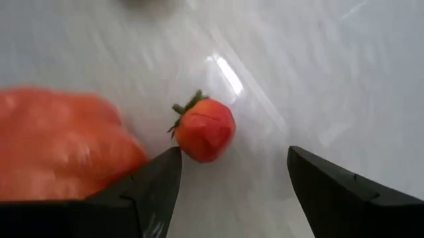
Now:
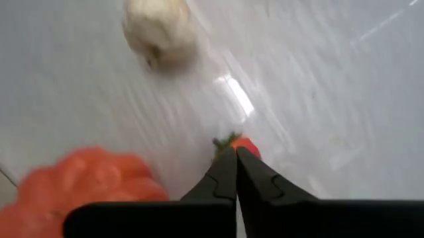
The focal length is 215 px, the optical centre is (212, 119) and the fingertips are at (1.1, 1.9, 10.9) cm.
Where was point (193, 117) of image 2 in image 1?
[176, 64]
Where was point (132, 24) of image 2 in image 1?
out of view
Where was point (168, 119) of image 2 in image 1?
[144, 62]
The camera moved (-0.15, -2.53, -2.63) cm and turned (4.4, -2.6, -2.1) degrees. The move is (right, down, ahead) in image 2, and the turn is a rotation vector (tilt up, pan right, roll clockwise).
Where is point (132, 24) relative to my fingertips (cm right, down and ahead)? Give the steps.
In image 1: out of view, so can't triangulate
Estimated depth ≈ 12.9 cm
Right of the camera = (x − centre x) × depth ÷ focal length = (132 − 212) × 12.9 ÷ 215 = -4.8 cm
Down from the camera = (y − centre y) × depth ÷ focal length = (24 − 119) × 12.9 ÷ 215 = -5.7 cm
From the fingertips = (right, down, depth) − fingertips = (-4.8, -5.7, 12.9) − (1.1, 1.9, 10.9) = (-5.9, -7.6, 2.0) cm
Is that point where the fingertips would close? no
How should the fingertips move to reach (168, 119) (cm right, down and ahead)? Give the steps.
In image 1: (144, 62)
Lens distortion: small
With the camera's turn undone = (144, 62) rotated by (-4.4, 2.6, 2.1) degrees = (157, 78)
Disparity in y = 78 − 119 = -41 px
Pixels from centre = 78 − 119 = -41 px
Depth = (focal length × move down − pixels from centre × move ahead) ÷ disparity = (215 × (-2.53) − (-41) × (-2.63)) ÷ (-41) = (-543.95 − 107.83) ÷ (-41) = -651.78 ÷ (-41) = 15.9 cm
Right of the camera = (x − centre x) × depth ÷ focal length = (168 − 212) × 15.9 ÷ 215 = -3.3 cm
Down from the camera = (y − centre y) × depth ÷ focal length = (119 − 119) × 15.9 ÷ 215 = 0.0 cm
From the fingertips = (right, down, depth) − fingertips = (-3.3, 0.0, 15.9) − (1.1, 1.9, 10.9) = (-4.4, -1.9, 5.0) cm
Is that point where the fingertips would close? no
